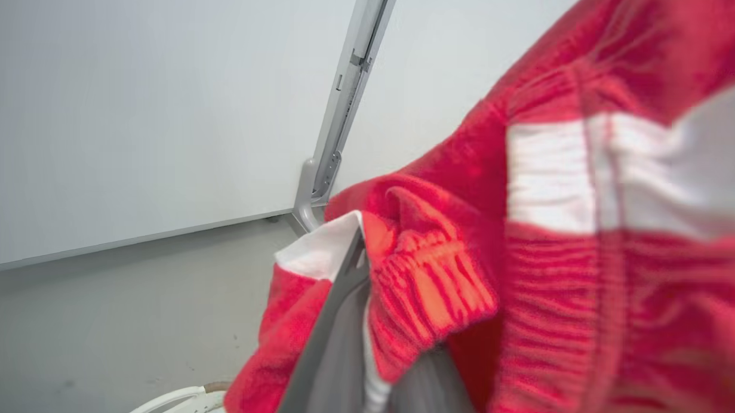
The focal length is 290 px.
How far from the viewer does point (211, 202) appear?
637 mm

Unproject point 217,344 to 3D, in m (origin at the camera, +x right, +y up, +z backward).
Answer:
(-0.287, -0.264, -0.550)

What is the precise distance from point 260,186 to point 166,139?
0.224 metres

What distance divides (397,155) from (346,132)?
179 mm

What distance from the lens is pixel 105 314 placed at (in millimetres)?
512

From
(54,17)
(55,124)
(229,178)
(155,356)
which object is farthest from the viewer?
(229,178)

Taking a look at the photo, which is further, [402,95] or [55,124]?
[402,95]

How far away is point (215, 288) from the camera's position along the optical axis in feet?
2.081

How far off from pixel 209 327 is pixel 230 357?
74 millimetres

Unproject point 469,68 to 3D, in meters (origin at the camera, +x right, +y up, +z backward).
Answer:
(0.187, 0.254, -0.537)

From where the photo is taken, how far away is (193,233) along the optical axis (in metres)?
0.722

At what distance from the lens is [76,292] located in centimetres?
51.8

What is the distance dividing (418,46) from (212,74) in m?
0.397

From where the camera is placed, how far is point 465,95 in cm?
55.2

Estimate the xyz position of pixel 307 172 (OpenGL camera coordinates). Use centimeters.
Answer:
(-14.9, 8.5, -72.2)

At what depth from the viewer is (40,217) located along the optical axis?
452mm

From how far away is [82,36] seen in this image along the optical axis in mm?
343

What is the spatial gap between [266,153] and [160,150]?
195 mm

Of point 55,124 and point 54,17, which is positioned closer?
point 54,17

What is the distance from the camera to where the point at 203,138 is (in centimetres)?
53.1

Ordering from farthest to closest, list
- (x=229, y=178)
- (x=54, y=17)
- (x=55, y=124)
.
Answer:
(x=229, y=178) > (x=55, y=124) > (x=54, y=17)

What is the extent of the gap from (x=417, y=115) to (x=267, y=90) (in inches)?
12.14

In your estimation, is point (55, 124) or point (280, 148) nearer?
point (55, 124)
